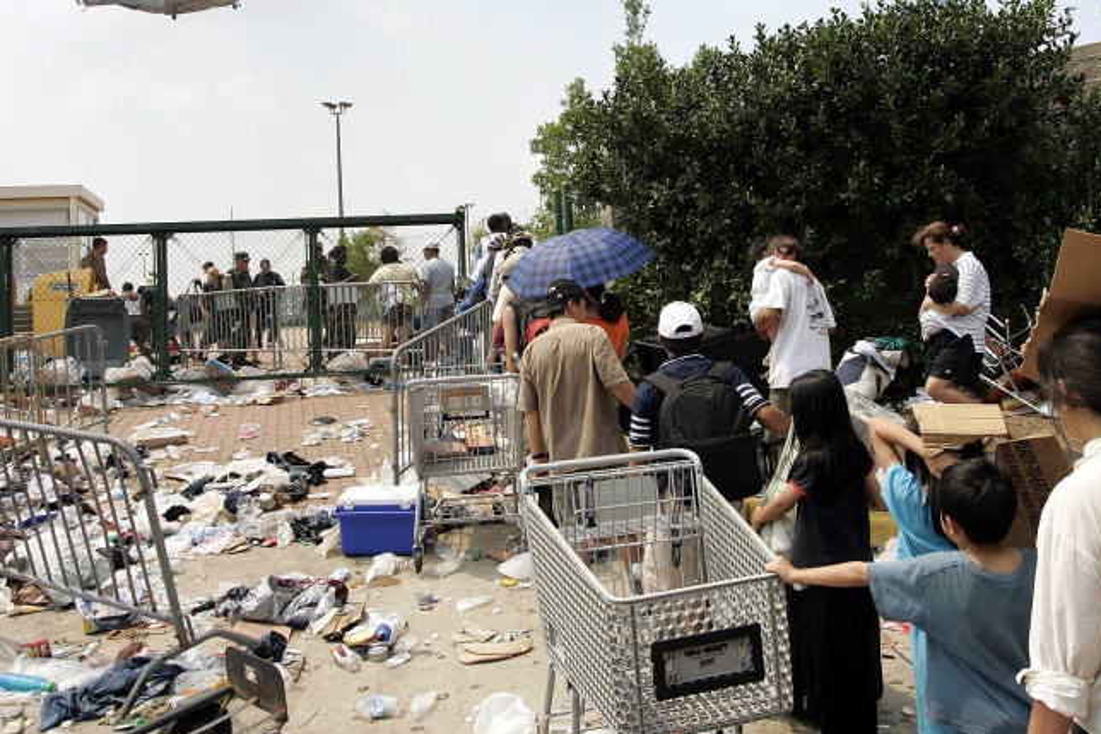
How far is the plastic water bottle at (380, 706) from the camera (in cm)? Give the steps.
Edge pixels: (354, 710), (399, 704)
Actual size ≈ 20.7 cm
Apparent size = √((399 − 354)² + (710 − 704)²) = 45 px
Focal length ≈ 970 px
Depth = focal length × actual size ÷ apparent size = 970 × 20.7 ÷ 45 = 446.2 cm
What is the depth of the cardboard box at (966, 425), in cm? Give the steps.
Edge pixels: (919, 432), (1003, 412)
Actual size ≈ 32.2 cm
Apparent size = √((1003 − 919)² + (432 − 412)²) = 86 px
Depth = focal length × actual size ÷ apparent size = 970 × 32.2 ÷ 86 = 363.2 cm
